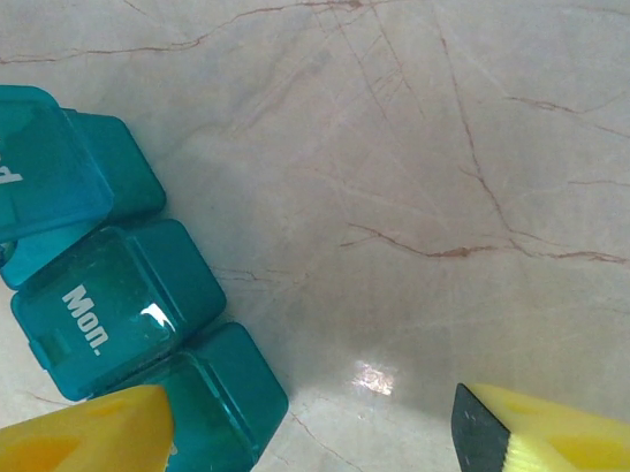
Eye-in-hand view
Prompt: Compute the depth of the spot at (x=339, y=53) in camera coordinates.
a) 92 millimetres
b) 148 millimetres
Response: a)

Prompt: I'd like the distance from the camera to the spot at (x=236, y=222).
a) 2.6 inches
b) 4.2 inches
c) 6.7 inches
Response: b)

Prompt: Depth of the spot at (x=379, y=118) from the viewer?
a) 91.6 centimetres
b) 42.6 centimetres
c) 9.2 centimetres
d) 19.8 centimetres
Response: c)

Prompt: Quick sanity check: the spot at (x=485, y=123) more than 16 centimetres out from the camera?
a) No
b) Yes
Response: a)

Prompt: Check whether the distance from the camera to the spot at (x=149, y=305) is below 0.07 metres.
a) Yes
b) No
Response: b)

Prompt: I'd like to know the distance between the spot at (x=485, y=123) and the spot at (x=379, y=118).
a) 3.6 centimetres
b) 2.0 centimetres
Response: b)

